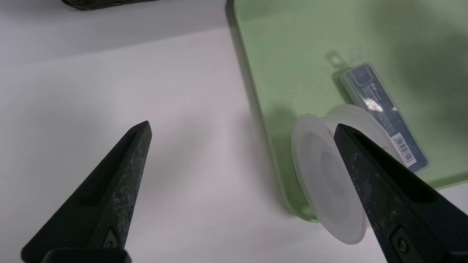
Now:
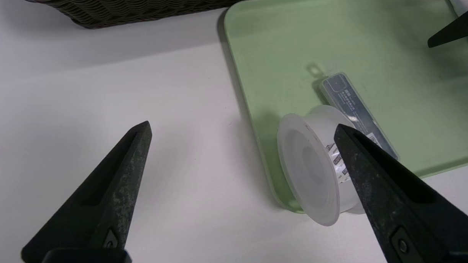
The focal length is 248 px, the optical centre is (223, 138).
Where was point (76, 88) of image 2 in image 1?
[69, 78]
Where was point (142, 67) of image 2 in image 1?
[141, 55]
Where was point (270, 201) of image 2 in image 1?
[281, 207]
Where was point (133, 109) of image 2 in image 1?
[132, 102]
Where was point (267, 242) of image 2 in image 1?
[277, 252]
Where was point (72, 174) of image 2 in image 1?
[66, 173]
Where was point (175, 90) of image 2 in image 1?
[178, 81]
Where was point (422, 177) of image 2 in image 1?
[455, 184]
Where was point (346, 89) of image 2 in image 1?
[372, 82]
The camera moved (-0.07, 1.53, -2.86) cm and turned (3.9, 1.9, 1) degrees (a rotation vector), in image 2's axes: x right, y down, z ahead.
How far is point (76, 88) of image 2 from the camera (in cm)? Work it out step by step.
Match in image 1: (69, 78)
Lens distortion: small
With the camera's turn undone = (69, 78) rotated by (-3.9, -1.9, -1) degrees = (59, 97)
Disparity in x = 59 - 76 = -17 px
Pixels from centre = 59 - 223 = -164 px
Depth = (focal length · move right - pixels from centre · move ahead) / disparity = (248 · (-0.07) - (-164) · (-2.86)) / (-17) = (-17.36 - 469.04) / (-17) = -486.4 / (-17) = 28.6 cm
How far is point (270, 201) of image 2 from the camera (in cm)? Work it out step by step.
Match in image 1: (281, 207)
Lens distortion: small
With the camera's turn undone = (281, 207) rotated by (-3.9, -1.9, -1) degrees = (275, 224)
Disparity in y = 224 - 201 = 23 px
Pixels from centre = 224 - 138 = 86 px
Depth = (focal length · move down - pixels from centre · move ahead) / disparity = (248 · 1.53 - 86 · (-2.86)) / 23 = (379.44 - (-245.96)) / 23 = 625.4 / 23 = 27.2 cm
